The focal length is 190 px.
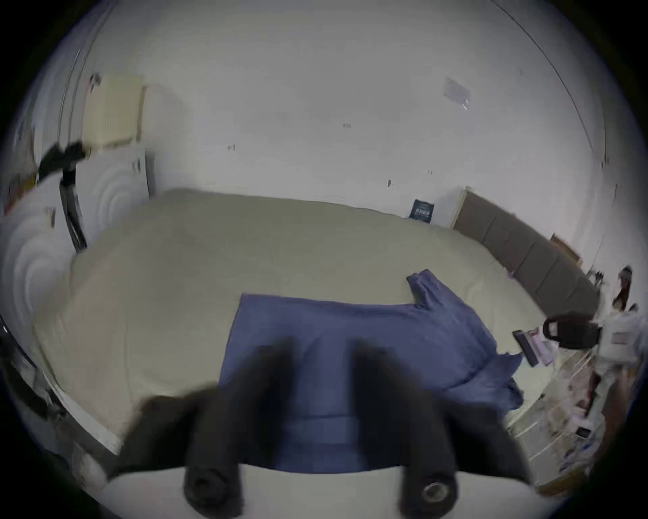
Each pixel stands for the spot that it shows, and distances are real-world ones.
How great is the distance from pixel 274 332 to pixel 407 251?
593 millimetres

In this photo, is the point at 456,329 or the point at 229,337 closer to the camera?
the point at 229,337

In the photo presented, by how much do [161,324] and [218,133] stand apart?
1.069m

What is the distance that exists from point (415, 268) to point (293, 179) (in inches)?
32.29

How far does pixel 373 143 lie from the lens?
95.2 cm

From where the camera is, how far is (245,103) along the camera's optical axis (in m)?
0.762

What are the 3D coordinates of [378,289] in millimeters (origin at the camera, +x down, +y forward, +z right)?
(76, 489, 143)

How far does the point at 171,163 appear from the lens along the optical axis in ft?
2.881

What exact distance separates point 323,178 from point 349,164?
0.173 metres

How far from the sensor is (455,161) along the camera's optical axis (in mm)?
1001

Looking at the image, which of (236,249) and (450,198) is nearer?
(236,249)

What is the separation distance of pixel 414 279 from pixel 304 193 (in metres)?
0.816

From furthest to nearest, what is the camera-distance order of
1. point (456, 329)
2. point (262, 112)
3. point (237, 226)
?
point (262, 112) → point (237, 226) → point (456, 329)

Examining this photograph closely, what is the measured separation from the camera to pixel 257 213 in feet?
2.548

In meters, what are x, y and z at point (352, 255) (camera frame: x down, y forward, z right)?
(-0.015, 0.607, 0.089)

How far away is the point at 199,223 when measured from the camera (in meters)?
0.613

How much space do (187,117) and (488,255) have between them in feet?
6.300

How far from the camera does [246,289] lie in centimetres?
40.4

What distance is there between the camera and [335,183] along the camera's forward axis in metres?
1.074

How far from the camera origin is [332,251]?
60.7 cm

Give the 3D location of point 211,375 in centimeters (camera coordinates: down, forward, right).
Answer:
(18.5, 23.7, -18.1)

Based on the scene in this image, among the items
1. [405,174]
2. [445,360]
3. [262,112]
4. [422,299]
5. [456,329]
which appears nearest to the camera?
[445,360]

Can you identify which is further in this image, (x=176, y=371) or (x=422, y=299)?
(x=422, y=299)
